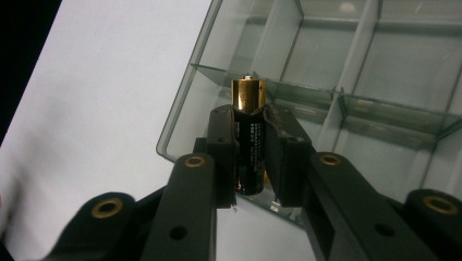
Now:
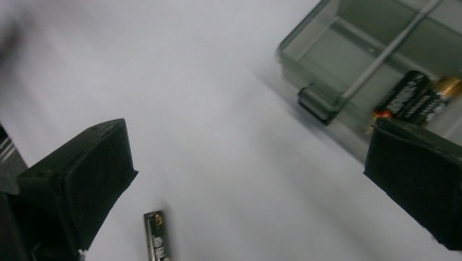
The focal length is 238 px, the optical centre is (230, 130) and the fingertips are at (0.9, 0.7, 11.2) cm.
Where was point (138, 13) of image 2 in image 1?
[88, 141]
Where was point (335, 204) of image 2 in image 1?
out of view
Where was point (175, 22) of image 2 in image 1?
[113, 139]
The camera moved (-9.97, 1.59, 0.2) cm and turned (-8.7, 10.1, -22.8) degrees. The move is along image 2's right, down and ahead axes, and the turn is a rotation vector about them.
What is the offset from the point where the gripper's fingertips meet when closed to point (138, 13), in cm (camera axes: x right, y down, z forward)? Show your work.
Match in image 1: (88, 141)
Lens distortion: small
Corrected for the turn = (88, 141) rotated by (8.7, -10.1, 22.8) degrees = (36, 30)
Shift in x = 36 - 138 = -102 px
Pixels from centre = 36 - 230 = -194 px
Depth = (focal length * move right - pixels from centre * move ahead) / shift = (238 * (-9.97) - (-194) * 0.2) / (-102) = (-2372.86 - (-38.8)) / (-102) = -2334.06 / (-102) = 22.9 cm
Right of the camera = (x - centre x) * depth / focal length = (138 - 230) * 22.9 / 238 = -8.9 cm
Down from the camera = (y - centre y) * depth / focal length = (13 - 130) * 22.9 / 238 = -11.3 cm
Offset = (right, down, depth) - fingertips = (-8.9, -11.3, 22.9) - (0.9, 0.7, 11.2) = (-9.8, -12.0, 11.7) cm
Between the fingers? no
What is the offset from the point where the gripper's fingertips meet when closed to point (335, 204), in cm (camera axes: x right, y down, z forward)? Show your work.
Match in image 1: out of view, so can't triangulate
Estimated depth ≈ 15.7 cm
Right of the camera = (x - centre x) * depth / focal length = (335 - 230) * 15.7 / 238 = 6.9 cm
Down from the camera = (y - centre y) * depth / focal length = (204 - 130) * 15.7 / 238 = 4.9 cm
Offset = (right, down, depth) - fingertips = (6.9, 4.9, 15.7) - (0.9, 0.7, 11.2) = (6.0, 4.2, 4.5) cm
Between the fingers? no
